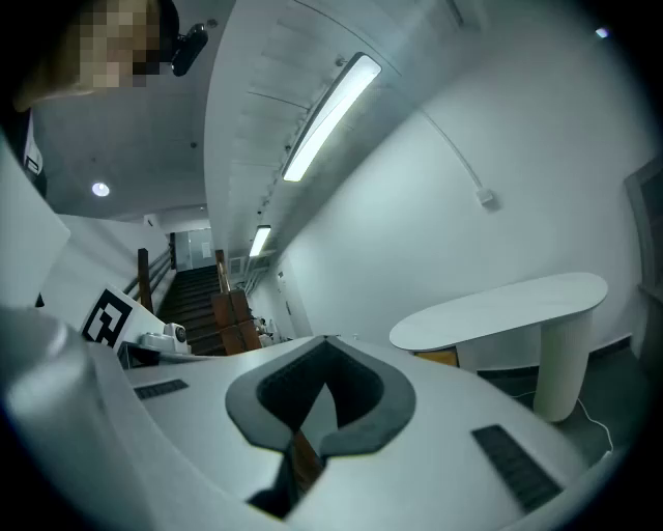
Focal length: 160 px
Could you estimate how far the spot at [434, 271] is from the camera?
A) 1.559m
B) 1.098m
Answer:
B
Say the depth of the spot at [427, 229].
A) 0.131m
B) 1.087m
C) 0.265m
D) 0.537m
Answer:
B
What's the spatial distance between the spot at [307, 178] and the spot at [235, 196]?
A) 1.889m
B) 0.973m
Answer:
B
Let me know the depth of the spot at [235, 196].
A) 1.737m
B) 0.792m
C) 8.363m
D) 3.812m
Answer:
A
is the spot at [307, 178] behind the spot at [416, 251] depth-wise
A) Yes
B) No
Answer:
A
Which of the spot at [436, 241] and the spot at [344, 306] is at the front, depth-wise?
A) the spot at [344, 306]
B) the spot at [436, 241]
Answer:
B
